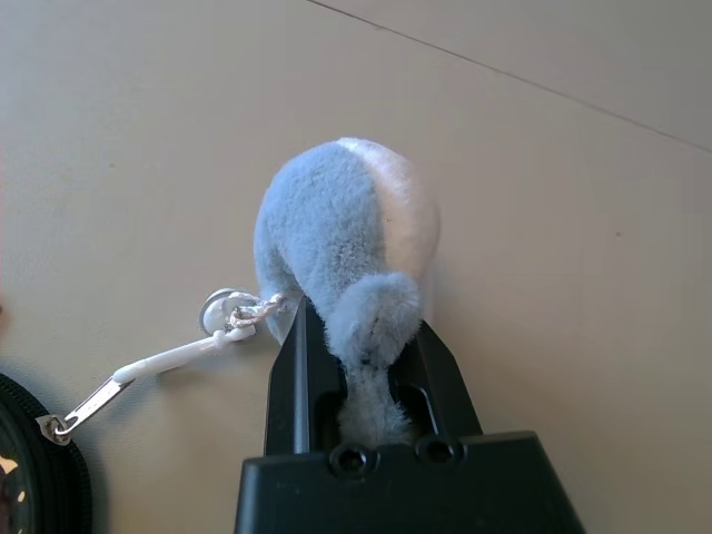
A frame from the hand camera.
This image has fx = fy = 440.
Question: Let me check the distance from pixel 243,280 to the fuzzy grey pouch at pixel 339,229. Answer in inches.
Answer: Approx. 3.3in.

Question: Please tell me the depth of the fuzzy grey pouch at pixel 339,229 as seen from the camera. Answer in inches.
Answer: Approx. 4.1in.

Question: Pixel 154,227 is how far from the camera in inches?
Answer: Approx. 7.3in.

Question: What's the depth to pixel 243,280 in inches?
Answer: Approx. 6.9in.

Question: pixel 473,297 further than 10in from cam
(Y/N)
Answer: N.

